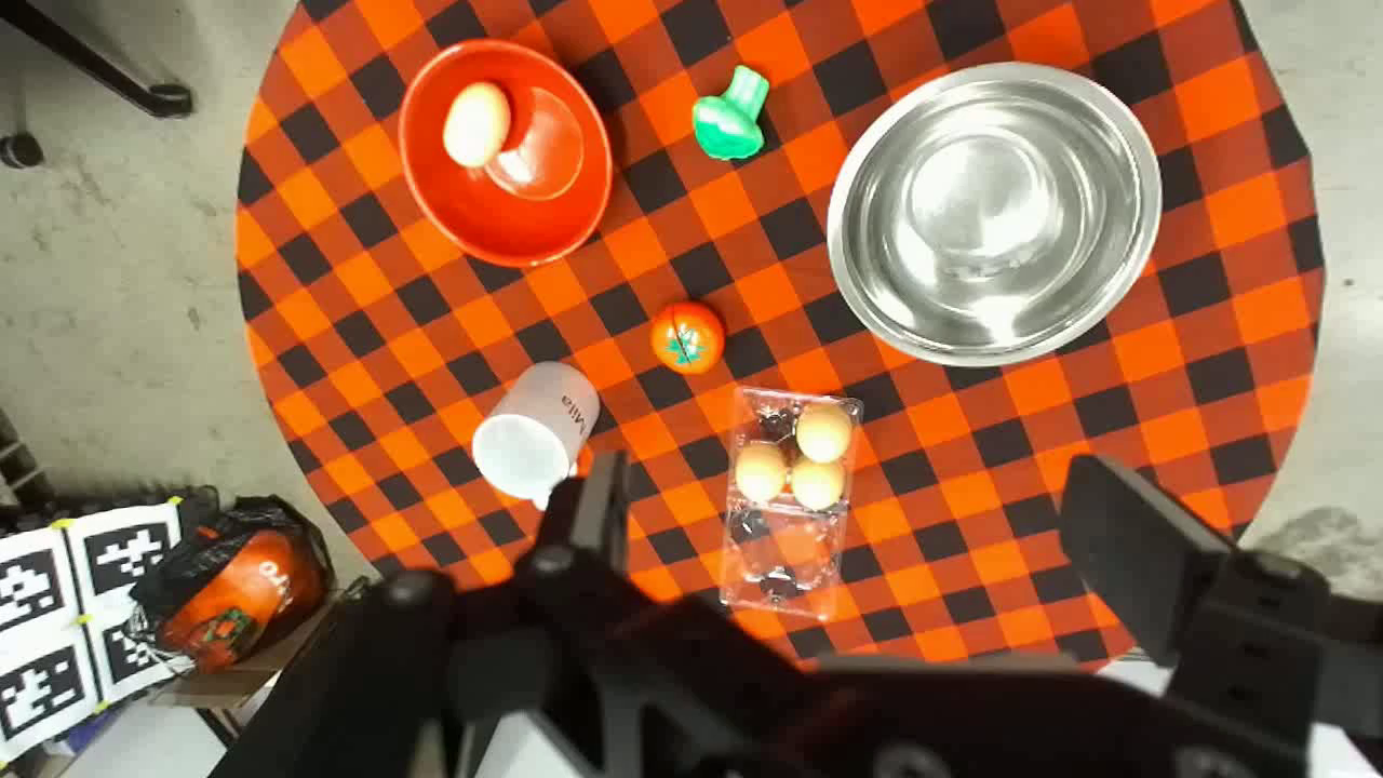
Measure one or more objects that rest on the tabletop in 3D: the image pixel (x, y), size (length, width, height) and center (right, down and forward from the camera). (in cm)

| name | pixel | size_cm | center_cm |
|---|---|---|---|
| green plastic toy | [725, 125] | [5.7, 4.5, 5.2] | [2.8, -19.2, 55.1] |
| silver metal bowl | [995, 214] | [19.2, 18.9, 7.5] | [19.6, -12.1, 53.7] |
| red tomato | [687, 336] | [5.5, 4.9, 5.0] | [-0.1, -4.7, 63.7] |
| red bowl | [548, 188] | [15.7, 14.3, 4.9] | [-13.6, -17.6, 59.9] |

